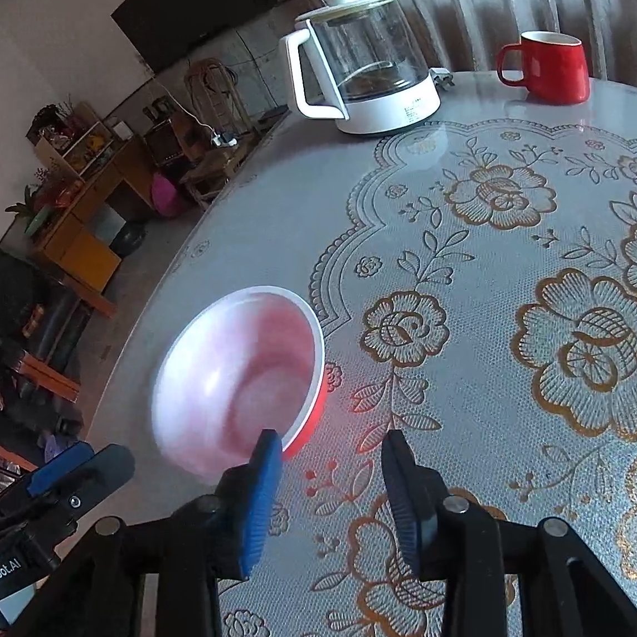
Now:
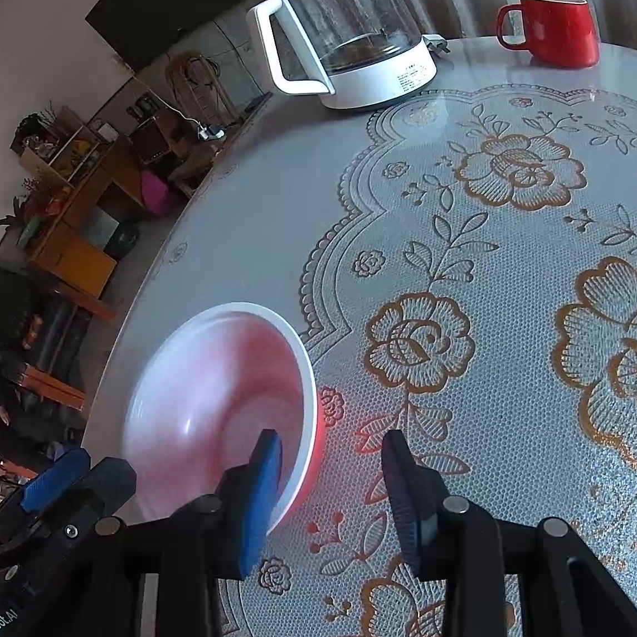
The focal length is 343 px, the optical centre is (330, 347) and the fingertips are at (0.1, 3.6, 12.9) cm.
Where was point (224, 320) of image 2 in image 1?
[250, 299]
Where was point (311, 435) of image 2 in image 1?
[313, 398]
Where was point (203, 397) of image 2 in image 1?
[224, 366]
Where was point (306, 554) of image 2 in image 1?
[303, 497]
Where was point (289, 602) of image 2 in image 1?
[285, 542]
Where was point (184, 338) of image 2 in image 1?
[213, 315]
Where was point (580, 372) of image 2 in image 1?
[535, 356]
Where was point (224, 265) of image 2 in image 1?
[244, 262]
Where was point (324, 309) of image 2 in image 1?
[329, 301]
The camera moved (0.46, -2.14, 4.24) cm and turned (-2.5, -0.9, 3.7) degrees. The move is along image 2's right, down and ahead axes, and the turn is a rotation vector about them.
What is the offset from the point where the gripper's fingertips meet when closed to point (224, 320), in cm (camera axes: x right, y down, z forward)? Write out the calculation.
In image 1: (250, 299)
Lens distortion: small
With the camera's turn undone = (250, 299) rotated by (2.5, 0.9, -3.7) degrees = (252, 289)
Parallax in y = 289 − 320 = -31 px
Pixels from centre = 289 − 347 = -58 px
Depth = (focal length × move down − pixels from centre × move ahead) ÷ parallax = (343 × (-2.14) − (-58) × 4.24) ÷ (-31) = (-734.02 − (-245.92)) ÷ (-31) = -488.1 ÷ (-31) = 15.7 cm
Right of the camera ≈ -5.0 cm
Down from the camera ≈ -1.3 cm
From the fingertips = (right, down, depth) − fingertips = (-5.0, -1.3, 15.7) − (0.1, 3.6, 12.9) = (-5.1, -4.9, 2.8) cm
If I closed now, would that point be between the fingertips? no
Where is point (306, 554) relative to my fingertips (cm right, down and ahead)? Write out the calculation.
In image 1: (303, 497)
Lens distortion: too large to triangulate
Depth ≈ 14.4 cm
Right of the camera ≈ -1.2 cm
Down from the camera ≈ 10.0 cm
From the fingertips = (right, down, depth) − fingertips = (-1.2, 10.0, 14.4) − (0.1, 3.6, 12.9) = (-1.3, 6.4, 1.5) cm
If I closed now, would that point be between the fingertips? no
